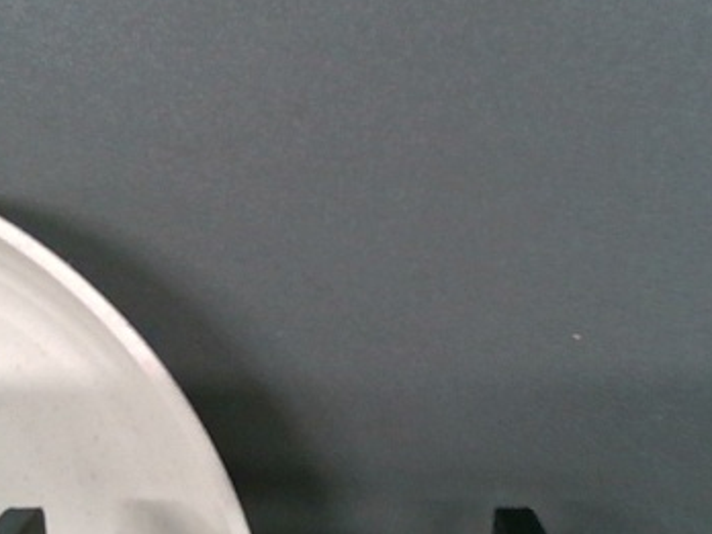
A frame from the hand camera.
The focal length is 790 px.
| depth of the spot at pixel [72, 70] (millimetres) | 160 |
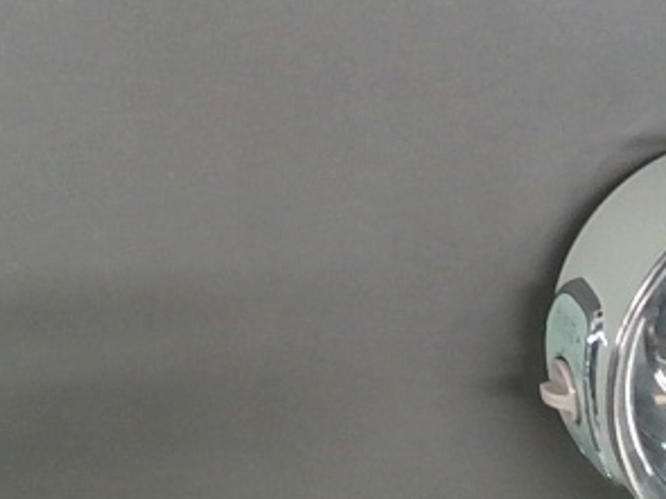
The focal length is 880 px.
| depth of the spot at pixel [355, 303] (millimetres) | 601 |
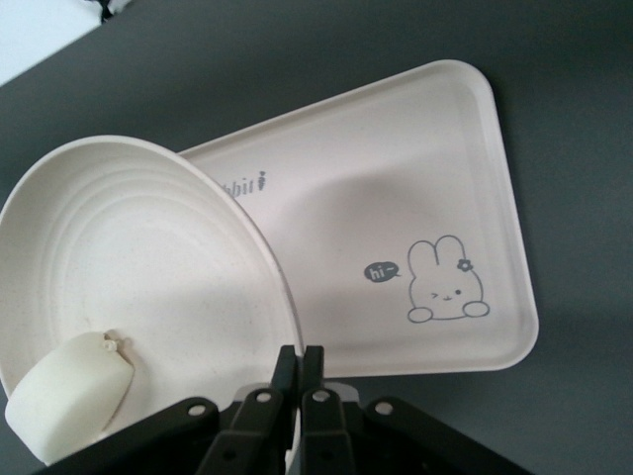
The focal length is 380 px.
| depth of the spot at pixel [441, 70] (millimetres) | 268 |
